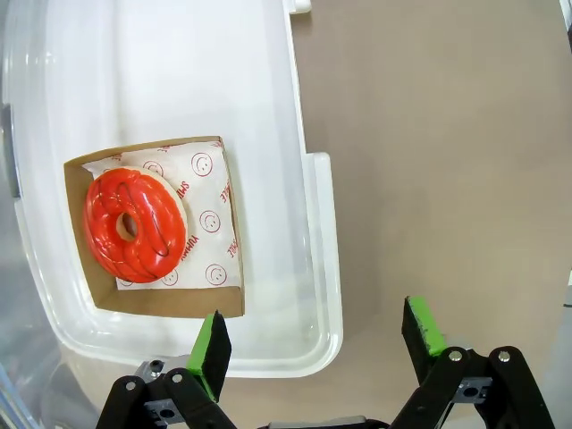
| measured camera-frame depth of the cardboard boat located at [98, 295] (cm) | 24 |
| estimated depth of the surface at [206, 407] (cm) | 8 |
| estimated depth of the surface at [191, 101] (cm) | 22 |
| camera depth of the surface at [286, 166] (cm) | 23 |
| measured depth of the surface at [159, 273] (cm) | 23 |
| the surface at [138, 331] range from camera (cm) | 26 |
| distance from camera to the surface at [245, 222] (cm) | 24 |
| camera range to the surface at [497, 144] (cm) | 24 |
